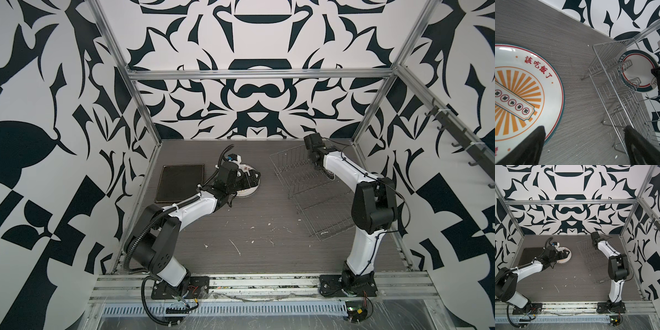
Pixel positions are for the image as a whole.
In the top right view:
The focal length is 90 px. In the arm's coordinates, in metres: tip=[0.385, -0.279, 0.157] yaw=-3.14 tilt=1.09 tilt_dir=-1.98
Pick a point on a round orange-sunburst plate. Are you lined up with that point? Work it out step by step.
Round orange-sunburst plate: pixel (498, 92)
Going straight down, the gripper lands at: (541, 131)
Error right in the picture ≈ -0.090 m
Error up in the picture ≈ 0.059 m
Picture right, in the arm's axes = (cos(yaw), sin(yaw)) = (cos(-3.14), sin(-3.14)) = (-1.000, -0.002)
Picture up, in the arm's axes = (-sin(yaw), cos(yaw)) = (0.002, -1.000)
Move = error right * picture right + error up * picture up = -0.090 * (-1.000, -0.002) + 0.059 * (0.002, -1.000) = (0.090, -0.059) m
New position = tip + move = (0.385, -0.279) + (0.090, -0.059) = (0.475, -0.338) m
Distance to move = sqrt(0.090^2 + (-0.059)^2) = 0.108 m
Lined up (within 0.02 m)? 0.108 >= 0.02, so no
